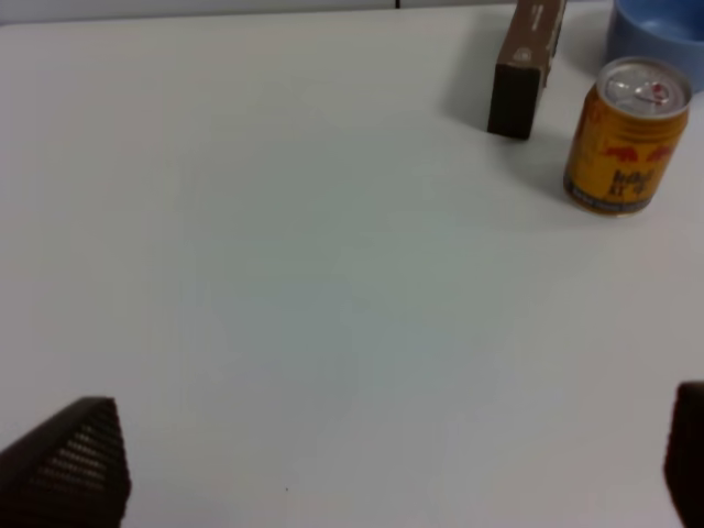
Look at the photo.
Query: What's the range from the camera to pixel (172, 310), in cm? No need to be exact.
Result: Approximately 41 cm.
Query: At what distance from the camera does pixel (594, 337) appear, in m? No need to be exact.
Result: Close to 0.39 m.
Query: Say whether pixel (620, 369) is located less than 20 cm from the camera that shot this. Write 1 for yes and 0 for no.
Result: 0
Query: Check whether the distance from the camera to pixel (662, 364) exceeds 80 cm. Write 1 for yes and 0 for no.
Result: 0
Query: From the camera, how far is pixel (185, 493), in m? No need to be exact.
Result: It's 0.34 m away.
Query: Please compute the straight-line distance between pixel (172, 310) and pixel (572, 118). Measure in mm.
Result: Roughly 337 mm.
